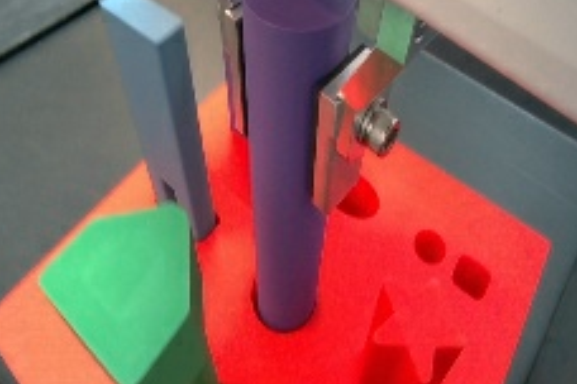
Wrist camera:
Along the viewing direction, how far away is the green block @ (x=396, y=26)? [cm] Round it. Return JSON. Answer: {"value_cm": 10}
